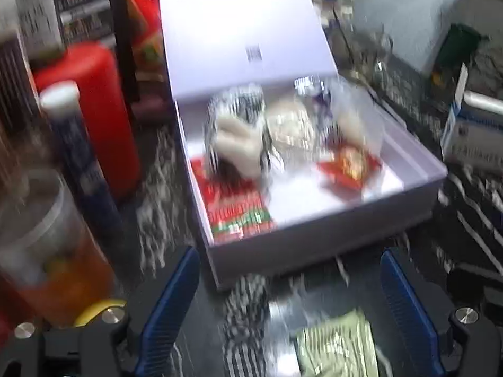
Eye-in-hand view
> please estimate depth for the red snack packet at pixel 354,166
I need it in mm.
About 321 mm.
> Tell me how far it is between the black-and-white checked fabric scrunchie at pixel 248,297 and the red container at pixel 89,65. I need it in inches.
About 9.1 in.
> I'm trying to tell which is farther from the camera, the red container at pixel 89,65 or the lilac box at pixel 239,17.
The lilac box.
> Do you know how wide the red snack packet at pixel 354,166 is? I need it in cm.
About 4.3 cm.
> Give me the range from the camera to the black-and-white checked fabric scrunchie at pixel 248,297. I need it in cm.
About 21.0 cm.
